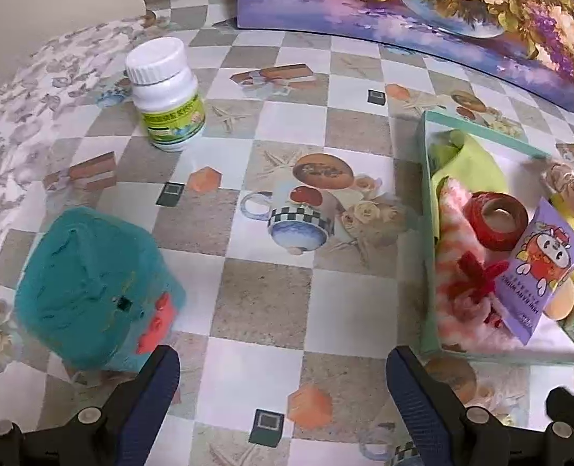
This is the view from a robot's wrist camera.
Operator: Say the depth of the point at (325, 233). In mm, please. Tell me briefly.
Robot: Somewhere near 255 mm.
Operator: If I'm looking through this camera, how far away is the point at (264, 307) (mm)? Tell me briefly.
Robot: I'd say 227 mm.
Operator: In this picture, how far from the camera is the point at (200, 49) (mm)? Tell me briefly.
Robot: Its depth is about 391 mm.
Operator: dist the point at (199, 462) to the point at (517, 308) (mm)? Tell me briefly.
Robot: It's about 252 mm.
